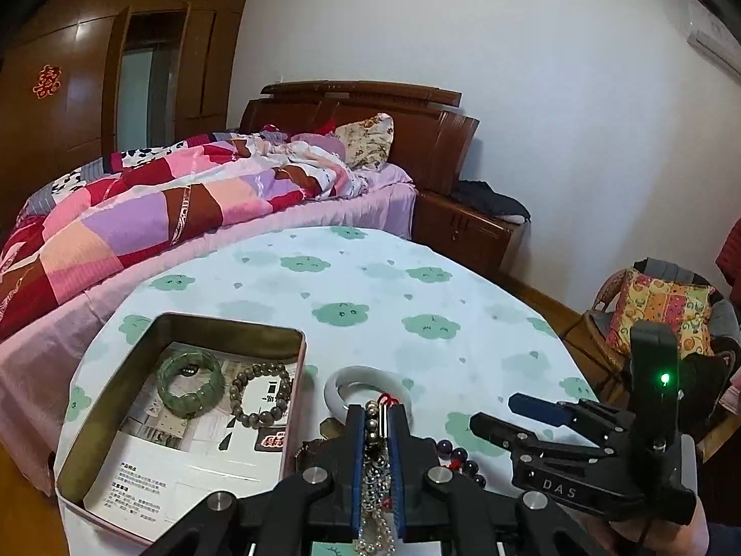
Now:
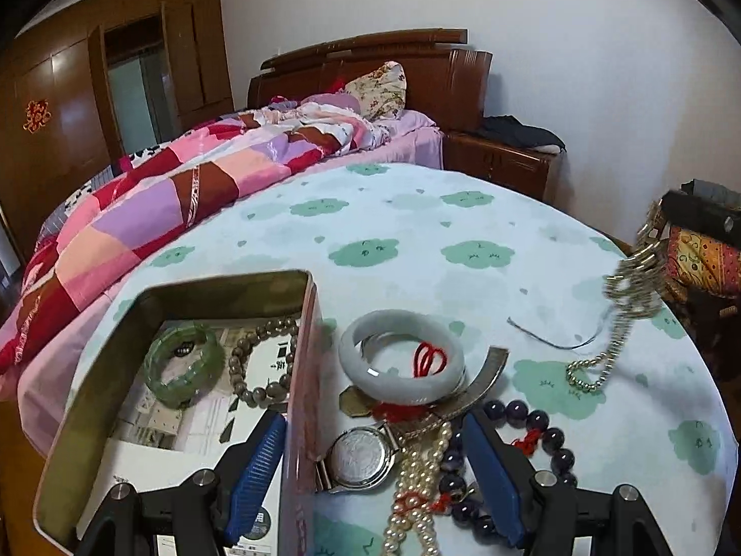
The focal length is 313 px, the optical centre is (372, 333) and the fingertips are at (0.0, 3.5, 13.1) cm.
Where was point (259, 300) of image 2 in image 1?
[256, 343]
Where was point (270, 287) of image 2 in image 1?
[265, 334]
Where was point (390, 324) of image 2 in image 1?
[359, 376]
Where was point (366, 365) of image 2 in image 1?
[342, 404]
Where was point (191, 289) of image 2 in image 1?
[202, 322]
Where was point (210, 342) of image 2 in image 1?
[216, 370]
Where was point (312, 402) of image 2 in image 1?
[301, 427]
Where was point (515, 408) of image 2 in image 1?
[442, 445]
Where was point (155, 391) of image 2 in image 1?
[167, 400]
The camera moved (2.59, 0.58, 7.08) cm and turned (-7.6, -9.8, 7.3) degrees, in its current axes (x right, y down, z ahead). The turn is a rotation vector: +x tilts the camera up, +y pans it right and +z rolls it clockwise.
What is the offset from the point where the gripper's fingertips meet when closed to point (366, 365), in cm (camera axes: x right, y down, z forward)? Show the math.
Match in image 1: (342, 404)
Lens distortion: small
Corrected for the turn = (342, 404) rotated by (7.6, 9.8, -7.3) degrees = (402, 361)
Disparity in x = 402 - 366 = 36 px
Pixels from centre = 402 - 372 = 30 px
Depth = (focal length × move right - pixels from centre × move ahead) / disparity = (313 × 2.59 - 30 × 7.08) / 36 = (810.67 - 212.4) / 36 = 598.27 / 36 = 16.6 cm
Right of the camera = (x - centre x) × depth / focal length = (366 - 372) × 16.6 / 313 = -0.3 cm
Down from the camera = (y - centre y) × depth / focal length = (365 - 333) × 16.6 / 313 = 1.7 cm
From the fingertips = (right, down, depth) - fingertips = (-0.3, 1.7, 16.6) - (0.0, 3.5, 13.1) = (-0.3, -1.8, 3.5) cm
Between the fingers? no
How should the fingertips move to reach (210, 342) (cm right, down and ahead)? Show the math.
Match in image 1: (216, 370)
Lens distortion: significant, but it mostly cancels in the depth
Corrected for the turn = (216, 370) rotated by (7.6, 9.8, -7.3) degrees = (282, 342)
Disparity in x = 282 - 210 = 72 px
Pixels from centre = 282 - 372 = -90 px
Depth = (focal length × move right - pixels from centre × move ahead) / disparity = (313 × 2.59 - (-90) × 7.08) / 72 = (810.67 - (-637.2)) / 72 = 1447.87 / 72 = 20.1 cm
Right of the camera ≈ -11.5 cm
Down from the camera ≈ 0.6 cm
From the fingertips = (right, down, depth) - fingertips = (-11.5, 0.6, 20.1) - (0.0, 3.5, 13.1) = (-11.5, -2.9, 7.0) cm
Between the fingers? no
